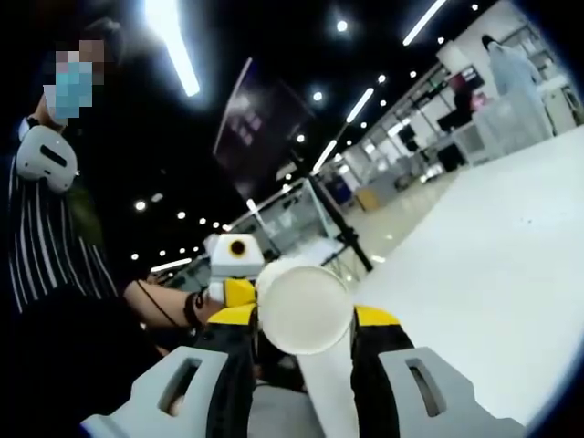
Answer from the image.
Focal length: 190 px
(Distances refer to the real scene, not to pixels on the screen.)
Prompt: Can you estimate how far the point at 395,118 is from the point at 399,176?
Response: about 1739 millimeters

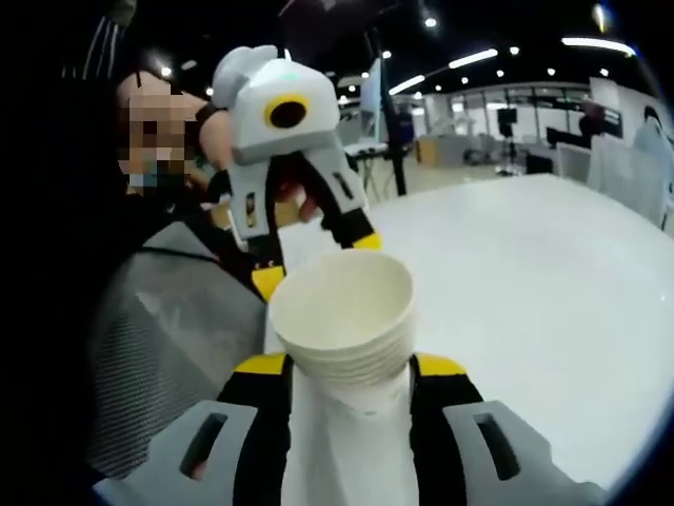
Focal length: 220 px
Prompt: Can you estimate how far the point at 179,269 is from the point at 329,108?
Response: about 223 millimeters

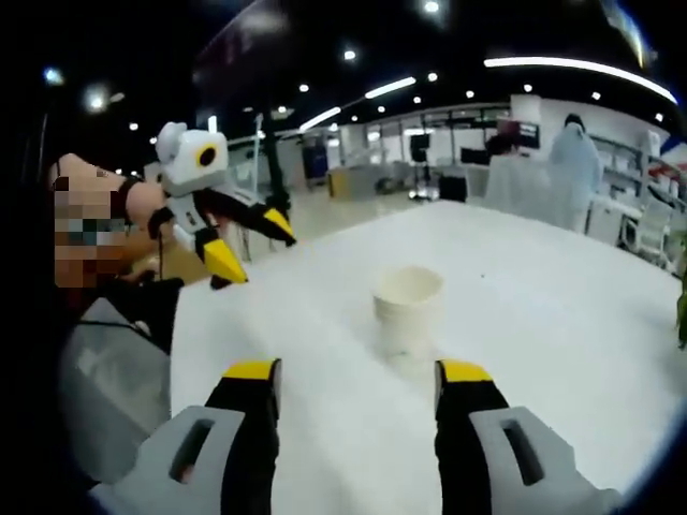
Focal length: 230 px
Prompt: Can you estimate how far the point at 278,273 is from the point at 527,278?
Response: about 572 millimeters

